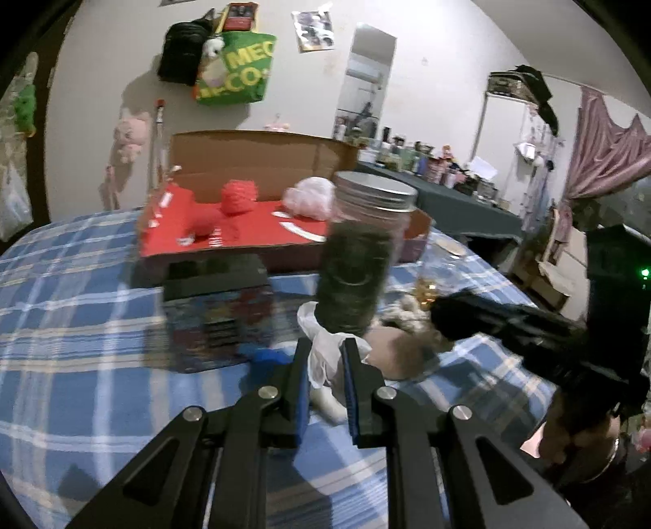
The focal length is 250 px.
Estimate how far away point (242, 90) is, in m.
0.794
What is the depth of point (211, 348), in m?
0.146
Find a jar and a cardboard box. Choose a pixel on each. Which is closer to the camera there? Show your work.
Jar: at (371, 208), depth ≈ 14.5 cm
Cardboard box: at (276, 160), depth ≈ 42.7 cm
Comparison: 14.5 < 42.7
Closer to the camera: jar
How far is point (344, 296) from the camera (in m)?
0.182
